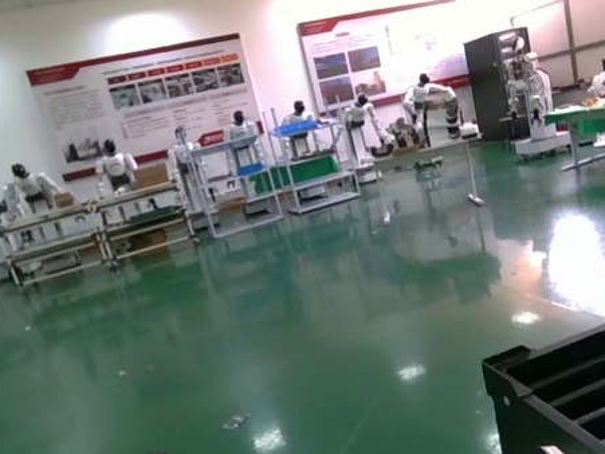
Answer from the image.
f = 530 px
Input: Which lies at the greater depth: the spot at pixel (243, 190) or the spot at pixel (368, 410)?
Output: spot at pixel (243, 190)
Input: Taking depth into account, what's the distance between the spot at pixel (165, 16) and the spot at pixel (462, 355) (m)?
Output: 6.59
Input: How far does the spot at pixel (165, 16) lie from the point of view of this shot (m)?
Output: 7.34
